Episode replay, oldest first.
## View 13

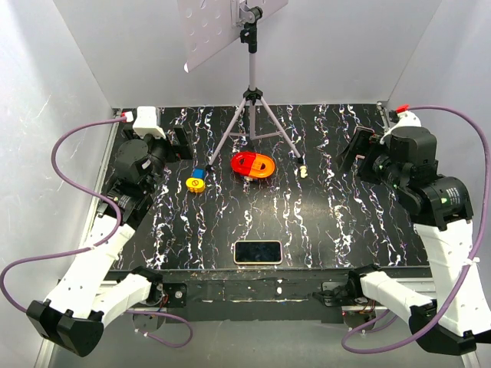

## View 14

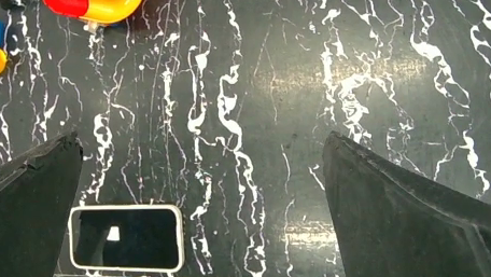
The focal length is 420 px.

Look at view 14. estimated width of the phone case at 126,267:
78 mm
